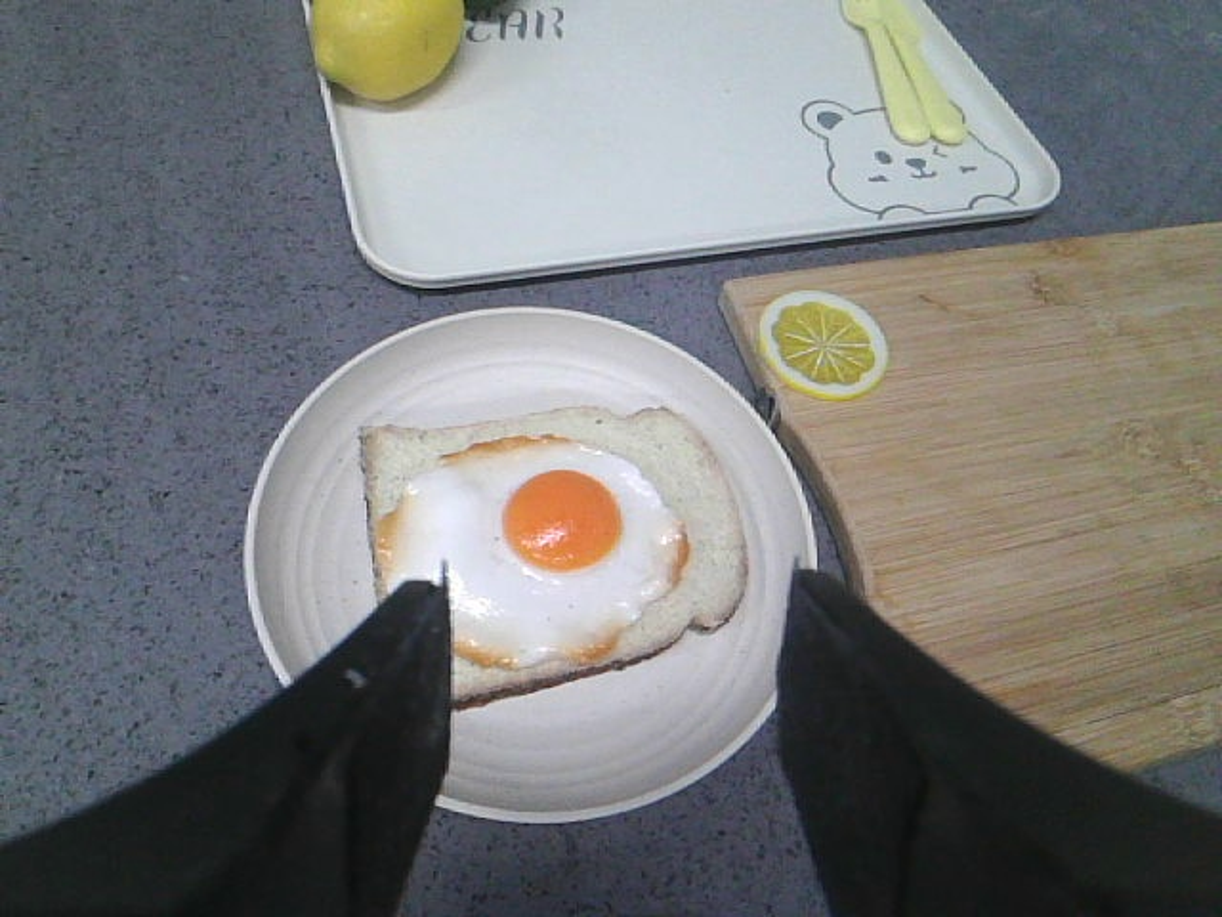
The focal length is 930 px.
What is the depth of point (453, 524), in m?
0.324
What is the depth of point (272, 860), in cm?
6.8
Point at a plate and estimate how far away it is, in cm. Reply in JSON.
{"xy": [608, 744], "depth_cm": 31.2}
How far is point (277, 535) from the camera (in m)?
0.323
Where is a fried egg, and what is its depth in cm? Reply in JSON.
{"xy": [554, 539], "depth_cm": 32.7}
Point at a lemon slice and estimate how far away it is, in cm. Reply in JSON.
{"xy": [821, 342], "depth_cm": 41.0}
